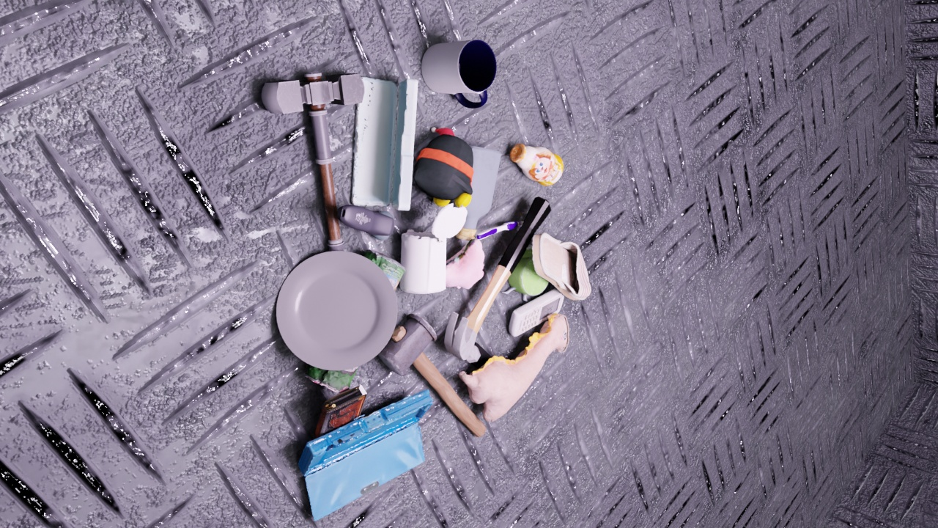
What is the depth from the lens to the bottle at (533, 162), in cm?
124.3
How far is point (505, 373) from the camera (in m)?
1.254
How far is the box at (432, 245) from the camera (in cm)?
109.5
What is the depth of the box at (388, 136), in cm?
103.4
